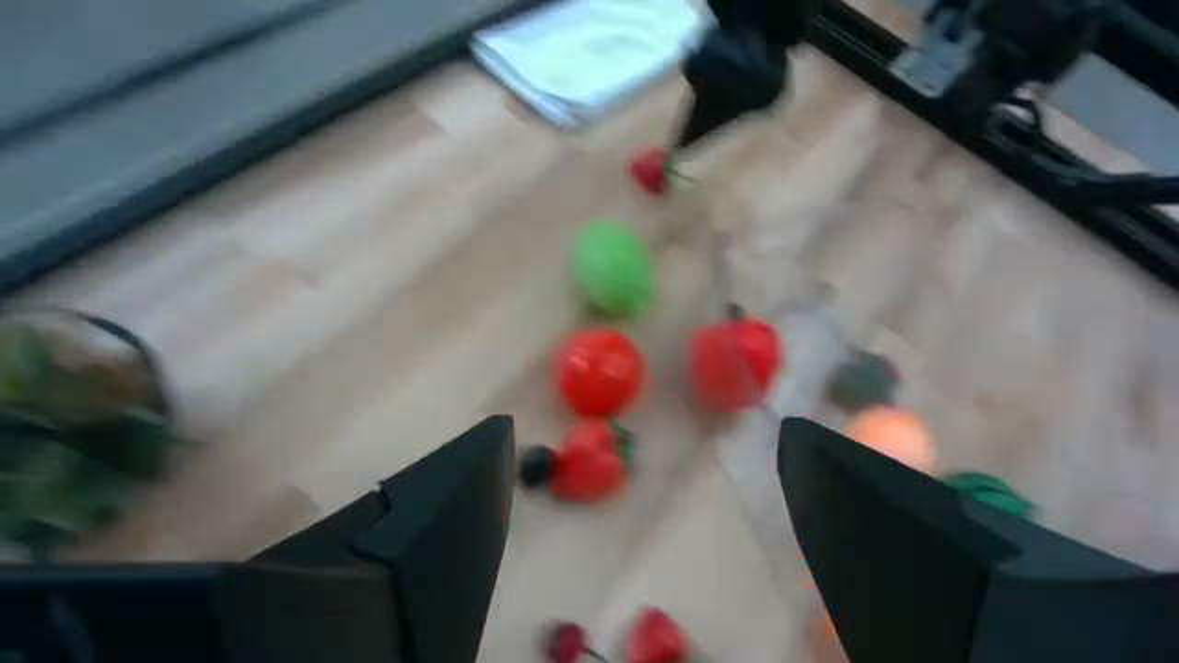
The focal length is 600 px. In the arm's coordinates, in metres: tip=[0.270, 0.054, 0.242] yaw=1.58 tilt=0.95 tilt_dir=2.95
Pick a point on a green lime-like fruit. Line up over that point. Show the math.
Green lime-like fruit: at (612, 256)
Spot straight below the gripper: (492, 619)
Error right in the image ≈ 0.050 m
Error up in the image ≈ 0.206 m
Image right, in the arm's axes = (cos(yaw), sin(yaw)) = (cos(1.58), sin(1.58)) = (-0.009, 1.000)
Image up, in the arm's axes = (-sin(yaw), cos(yaw)) = (-1.000, -0.009)
Move = error right * image right + error up * image up = 0.050 * (-0.009, 1.000) + 0.206 * (-1.000, -0.009) = (-0.206, 0.048) m
Goal = tip + move = (0.270, 0.054) + (-0.206, 0.048) = (0.064, 0.102) m
Length of the move = sqrt((-0.206)^2 + 0.048^2) = 0.212 m
Lined up before moving (within 0.02 m)? 0.212 >= 0.02, so no
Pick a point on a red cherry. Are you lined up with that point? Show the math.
Red cherry: at (649, 162)
Spot straight below the gripper: (492, 619)
Error right in the image ≈ 0.085 m
Error up in the image ≈ 0.318 m
Image right, in the arm's axes = (cos(yaw), sin(yaw)) = (cos(1.58), sin(1.58)) = (-0.009, 1.000)
Image up, in the arm's axes = (-sin(yaw), cos(yaw)) = (-1.000, -0.009)
Move = error right * image right + error up * image up = 0.085 * (-0.009, 1.000) + 0.318 * (-1.000, -0.009) = (-0.319, 0.082) m
Goal = tip + move = (0.270, 0.054) + (-0.319, 0.082) = (-0.049, 0.136) m
Length of the move = sqrt((-0.319)^2 + 0.082^2) = 0.329 m
Lined up (within 0.02 m)? 0.329 >= 0.02, so no
